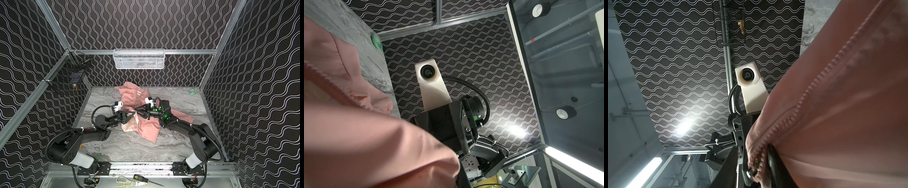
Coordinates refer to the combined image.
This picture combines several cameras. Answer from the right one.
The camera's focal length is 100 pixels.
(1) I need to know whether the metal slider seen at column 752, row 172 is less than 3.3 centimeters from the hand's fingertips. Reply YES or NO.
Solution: YES
